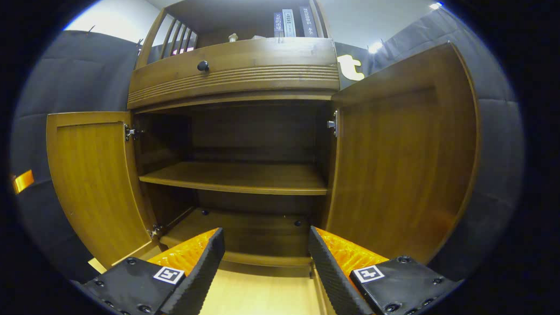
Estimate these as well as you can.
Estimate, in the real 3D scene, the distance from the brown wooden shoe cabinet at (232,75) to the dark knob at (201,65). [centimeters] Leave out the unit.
7.7
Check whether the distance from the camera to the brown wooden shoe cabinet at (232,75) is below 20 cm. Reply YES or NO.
NO
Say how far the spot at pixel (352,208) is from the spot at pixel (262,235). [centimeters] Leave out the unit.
46.4
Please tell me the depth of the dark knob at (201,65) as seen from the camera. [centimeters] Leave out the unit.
29.7
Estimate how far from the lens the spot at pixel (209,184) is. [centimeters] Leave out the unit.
40.4
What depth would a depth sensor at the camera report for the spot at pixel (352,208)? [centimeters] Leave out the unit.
24.6
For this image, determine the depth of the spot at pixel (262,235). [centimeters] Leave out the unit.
59.4
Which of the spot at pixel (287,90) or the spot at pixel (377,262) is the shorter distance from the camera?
spot at pixel (377,262)
